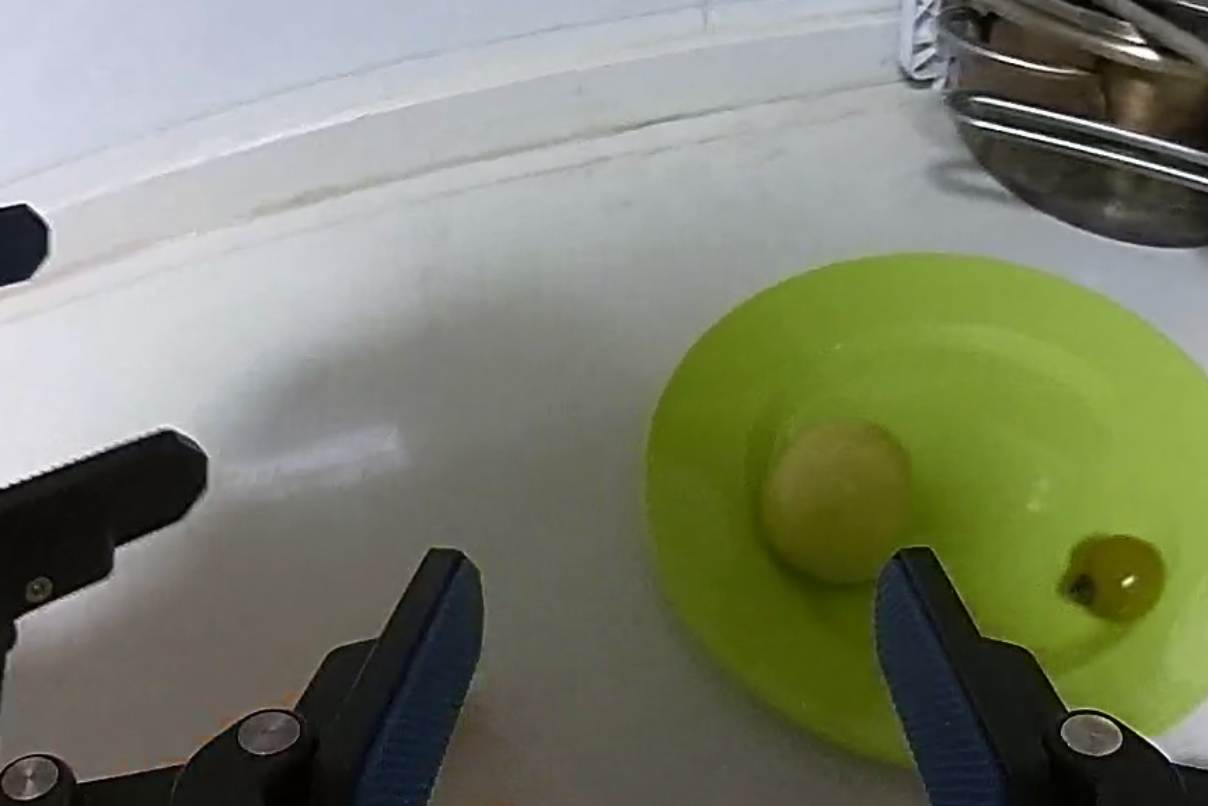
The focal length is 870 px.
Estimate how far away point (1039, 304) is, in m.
0.339
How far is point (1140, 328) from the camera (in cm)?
31.9
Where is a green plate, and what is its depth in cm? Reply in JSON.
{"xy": [1158, 379], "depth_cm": 30.2}
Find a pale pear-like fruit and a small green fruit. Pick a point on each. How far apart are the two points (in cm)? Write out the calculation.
Pale pear-like fruit: at (835, 498), depth ≈ 24.3 cm
Small green fruit: at (1119, 578), depth ≈ 22.9 cm
Difference in the image plane ≈ 9.1 cm
Depth difference = 24.3 - 22.9 = 1.4 cm
Total distance = sqrt(difference in the image plane^2 + depth difference^2) = sqrt(9.1^2 + 1.4^2) = 9.2 cm
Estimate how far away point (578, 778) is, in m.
0.220
